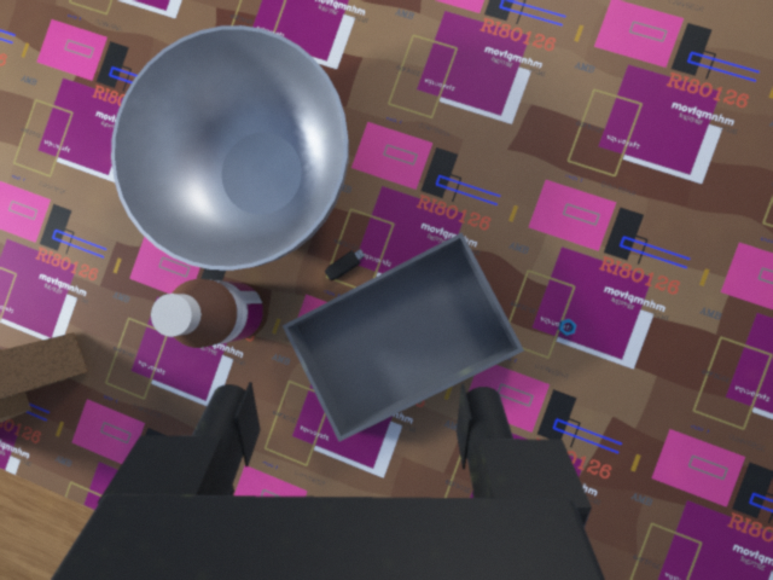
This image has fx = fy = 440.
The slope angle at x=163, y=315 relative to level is 0 deg.
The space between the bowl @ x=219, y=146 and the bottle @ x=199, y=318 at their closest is 9 mm.
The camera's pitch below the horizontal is 84 deg.
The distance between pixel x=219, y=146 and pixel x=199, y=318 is 193 mm.
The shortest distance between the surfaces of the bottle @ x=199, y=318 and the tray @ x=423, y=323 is 26 mm.
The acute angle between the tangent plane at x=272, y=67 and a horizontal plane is 62 deg.
